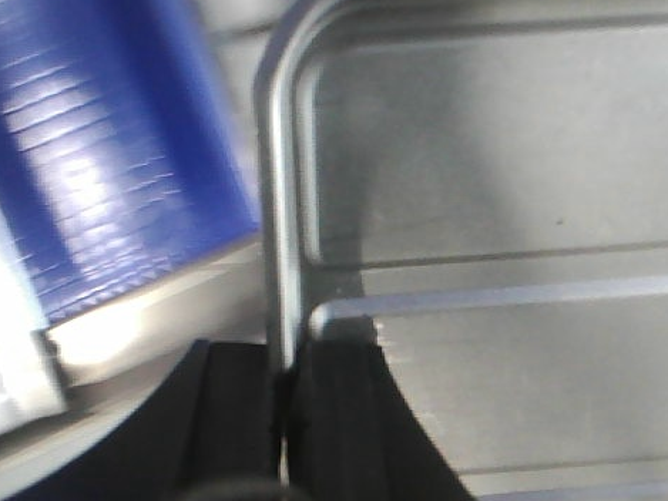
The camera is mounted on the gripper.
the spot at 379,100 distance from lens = 11 cm
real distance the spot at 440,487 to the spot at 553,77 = 7 cm
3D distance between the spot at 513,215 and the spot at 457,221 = 1 cm
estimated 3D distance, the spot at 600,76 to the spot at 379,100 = 4 cm
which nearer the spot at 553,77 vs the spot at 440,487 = the spot at 440,487
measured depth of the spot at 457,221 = 12 cm
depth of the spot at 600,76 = 12 cm
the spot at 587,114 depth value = 12 cm
